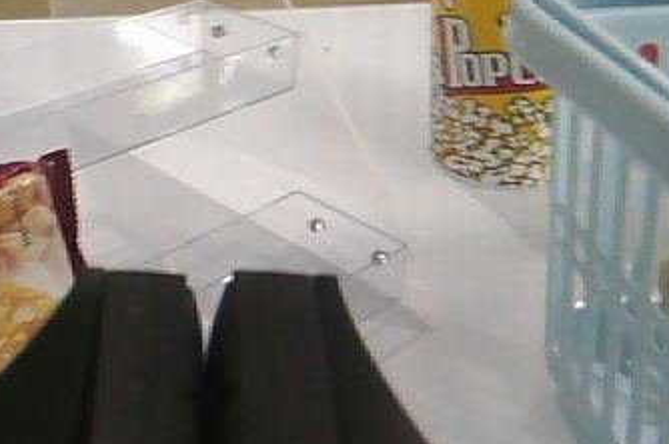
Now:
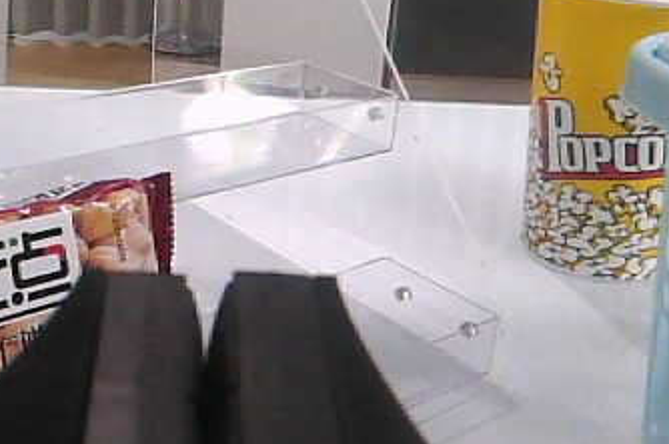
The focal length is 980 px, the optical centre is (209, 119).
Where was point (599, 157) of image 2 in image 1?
[497, 72]
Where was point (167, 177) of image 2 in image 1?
[65, 153]
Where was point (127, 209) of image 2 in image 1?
[26, 193]
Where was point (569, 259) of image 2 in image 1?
[475, 170]
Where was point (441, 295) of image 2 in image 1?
[353, 226]
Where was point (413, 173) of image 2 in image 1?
[323, 85]
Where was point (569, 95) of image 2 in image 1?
[465, 12]
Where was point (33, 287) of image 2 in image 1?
out of view
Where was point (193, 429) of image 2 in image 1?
on the gripper
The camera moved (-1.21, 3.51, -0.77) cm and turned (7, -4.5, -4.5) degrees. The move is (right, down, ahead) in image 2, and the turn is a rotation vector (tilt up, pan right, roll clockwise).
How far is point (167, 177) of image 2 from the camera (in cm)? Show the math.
Match in image 1: (65, 153)
Lens distortion: small
With the camera's turn undone = (65, 153) rotated by (-7, 4.5, 4.5) degrees = (135, 265)
Shift in y = 265 − 177 = 88 px
Pixels from centre = 265 − 119 = 146 px
Depth = (focal length × move down − pixels from centre × move ahead) / shift = (980 × 3.51 − 146 × (-0.77)) / 88 = (3439.8 − (-112.42)) / 88 = 3552.22 / 88 = 40.4 cm
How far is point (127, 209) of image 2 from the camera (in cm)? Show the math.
Match in image 1: (26, 193)
Lens distortion: small
With the camera's turn undone = (26, 193) rotated by (-7, 4.5, 4.5) degrees = (92, 302)
Shift in y = 302 − 209 = 93 px
Pixels from centre = 302 − 119 = 183 px
Depth = (focal length × move down − pixels from centre × move ahead) / shift = (980 × 3.51 − 183 × (-0.77)) / 93 = (3439.8 − (-140.91)) / 93 = 3580.71 / 93 = 38.5 cm
